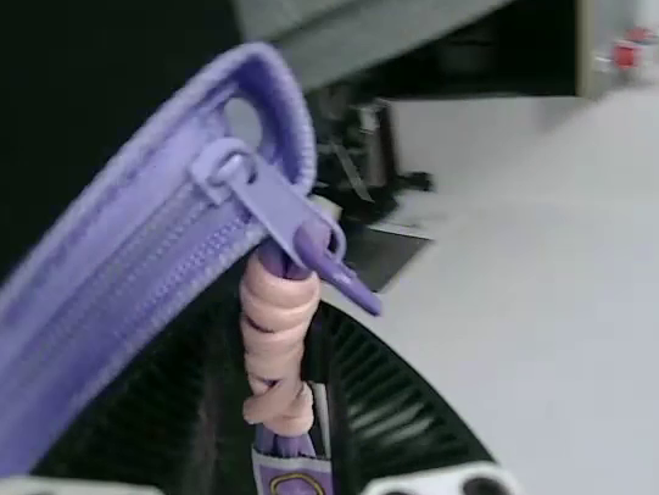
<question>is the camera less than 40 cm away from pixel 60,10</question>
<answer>yes</answer>
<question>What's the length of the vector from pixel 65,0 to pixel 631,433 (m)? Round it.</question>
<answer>0.64 m</answer>
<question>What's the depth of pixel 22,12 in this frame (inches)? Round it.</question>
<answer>10 in</answer>
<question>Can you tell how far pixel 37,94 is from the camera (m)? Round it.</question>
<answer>0.26 m</answer>
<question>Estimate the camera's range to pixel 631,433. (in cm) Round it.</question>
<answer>60 cm</answer>
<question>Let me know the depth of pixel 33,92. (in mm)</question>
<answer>260 mm</answer>
